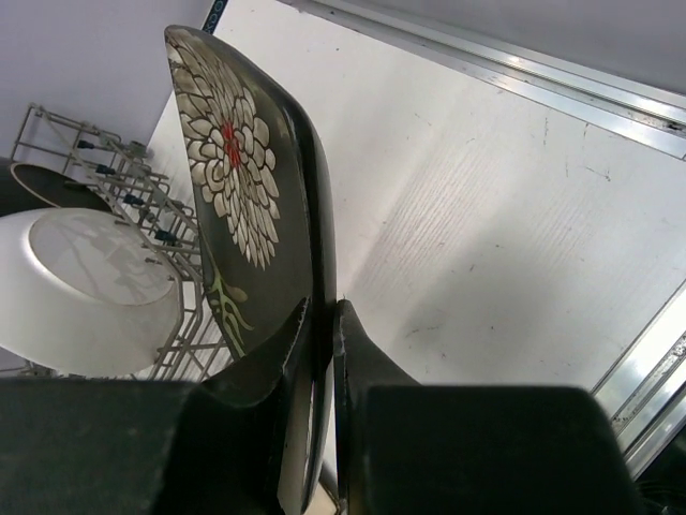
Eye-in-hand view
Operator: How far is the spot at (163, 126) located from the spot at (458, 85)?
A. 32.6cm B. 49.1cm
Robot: B
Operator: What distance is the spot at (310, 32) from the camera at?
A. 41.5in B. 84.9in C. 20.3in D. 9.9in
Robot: C
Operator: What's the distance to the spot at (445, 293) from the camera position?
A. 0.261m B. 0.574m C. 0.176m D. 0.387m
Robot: D
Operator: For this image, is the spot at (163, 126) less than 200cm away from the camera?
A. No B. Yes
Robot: B
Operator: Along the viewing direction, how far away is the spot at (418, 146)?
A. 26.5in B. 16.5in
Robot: B
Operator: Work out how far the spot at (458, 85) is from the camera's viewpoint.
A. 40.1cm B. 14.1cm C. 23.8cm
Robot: A
